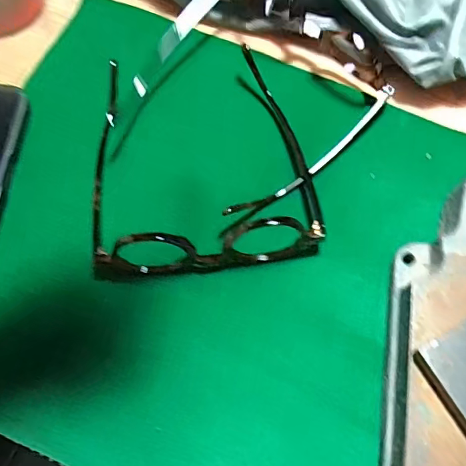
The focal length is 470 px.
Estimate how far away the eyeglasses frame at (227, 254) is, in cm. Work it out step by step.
Endpoints: (244, 45), (244, 267)
True size ~ 14.1 cm
Apparent size = 267 - 45 = 222 px
Distance = focal length * true size / apparent size = 470 * 14.1 / 222 = 29.9 cm
